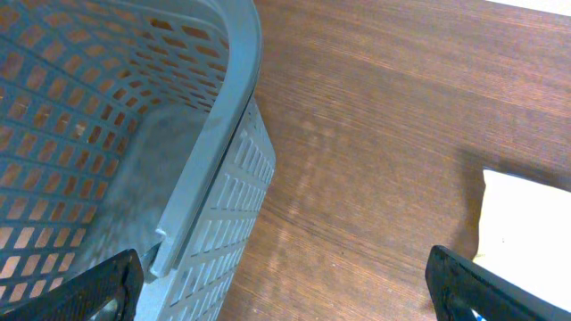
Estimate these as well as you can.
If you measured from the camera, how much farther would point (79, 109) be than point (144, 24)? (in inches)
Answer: By about 4.4 in.
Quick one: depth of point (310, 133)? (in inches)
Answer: Close to 17.2 in.
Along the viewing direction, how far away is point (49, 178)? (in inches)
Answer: Close to 13.7 in.
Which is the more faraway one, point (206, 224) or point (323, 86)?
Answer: Farther: point (323, 86)
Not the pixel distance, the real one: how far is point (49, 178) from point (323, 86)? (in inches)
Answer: About 15.2 in.
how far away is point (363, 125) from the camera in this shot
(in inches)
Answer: Close to 16.7 in.
